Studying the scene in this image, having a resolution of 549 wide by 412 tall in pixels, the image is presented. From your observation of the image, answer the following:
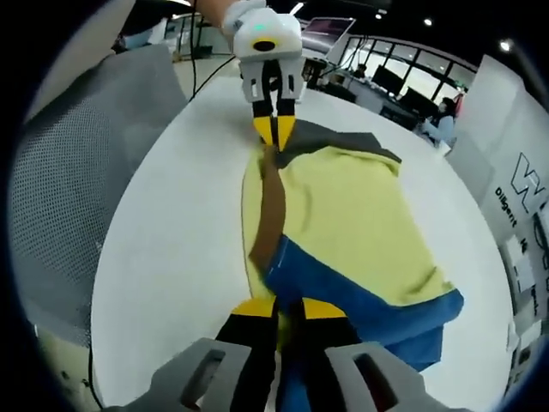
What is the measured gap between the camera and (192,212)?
0.151m

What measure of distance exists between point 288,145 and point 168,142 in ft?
0.562

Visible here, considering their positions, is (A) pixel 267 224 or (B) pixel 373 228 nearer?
(A) pixel 267 224

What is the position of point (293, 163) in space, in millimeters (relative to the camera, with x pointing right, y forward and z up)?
(11, 214, 62)

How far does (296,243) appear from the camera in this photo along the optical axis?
0.155 metres

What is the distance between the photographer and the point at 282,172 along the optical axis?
0.205m

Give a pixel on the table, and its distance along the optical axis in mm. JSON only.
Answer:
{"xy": [171, 258], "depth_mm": 121}

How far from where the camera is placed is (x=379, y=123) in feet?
1.691

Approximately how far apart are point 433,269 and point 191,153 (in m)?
0.337

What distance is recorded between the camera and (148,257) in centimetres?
11.5

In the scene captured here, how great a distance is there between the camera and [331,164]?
0.772ft

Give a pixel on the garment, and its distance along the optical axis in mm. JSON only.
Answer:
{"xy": [343, 214], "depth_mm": 189}

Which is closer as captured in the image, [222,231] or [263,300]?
[263,300]

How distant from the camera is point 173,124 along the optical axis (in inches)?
9.07

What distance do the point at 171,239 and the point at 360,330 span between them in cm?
16.5

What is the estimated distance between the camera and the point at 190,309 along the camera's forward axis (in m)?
0.104

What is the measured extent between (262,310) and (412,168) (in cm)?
44.7

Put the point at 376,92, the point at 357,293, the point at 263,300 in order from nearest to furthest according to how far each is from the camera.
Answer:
the point at 263,300 < the point at 357,293 < the point at 376,92

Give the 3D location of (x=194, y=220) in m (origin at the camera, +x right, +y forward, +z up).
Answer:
(-0.080, 0.147, -0.005)
